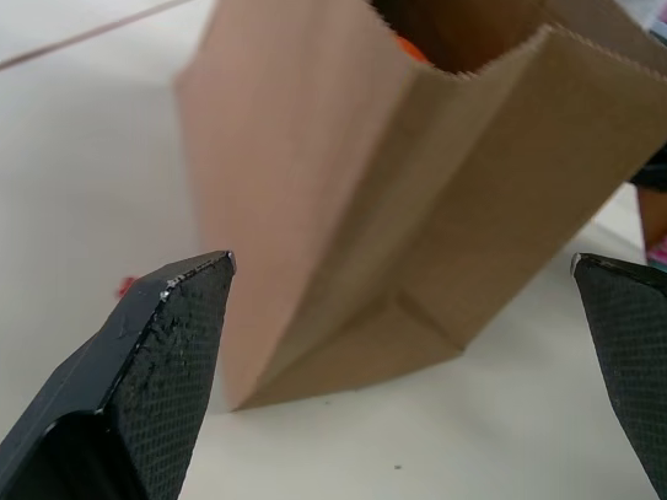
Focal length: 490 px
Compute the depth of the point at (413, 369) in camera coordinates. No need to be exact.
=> Approximately 208 mm
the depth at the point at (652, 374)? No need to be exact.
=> Approximately 72 mm
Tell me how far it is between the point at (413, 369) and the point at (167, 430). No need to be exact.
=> Approximately 152 mm
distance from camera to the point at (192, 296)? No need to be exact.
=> Approximately 79 mm
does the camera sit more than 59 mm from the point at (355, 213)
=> Yes
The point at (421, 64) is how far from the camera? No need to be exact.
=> Approximately 84 mm
